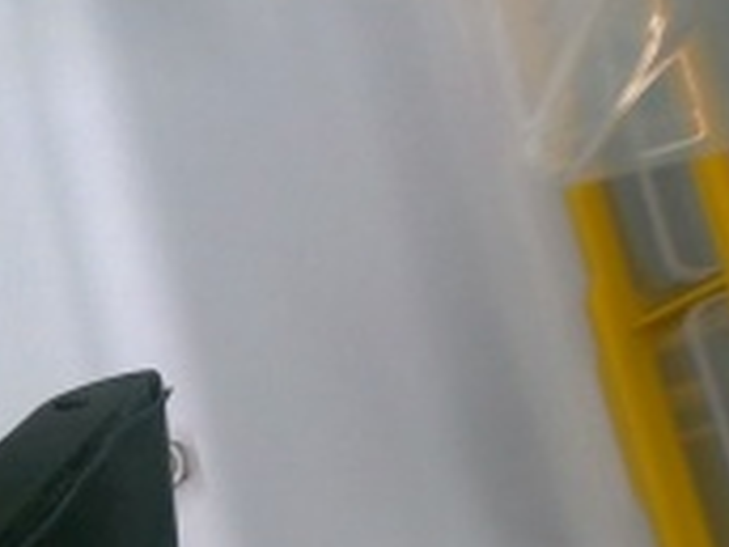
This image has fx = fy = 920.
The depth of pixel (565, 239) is 35.8 centimeters.
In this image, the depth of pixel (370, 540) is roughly 33.0 centimeters.
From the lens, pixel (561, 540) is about 33.1 centimeters away.
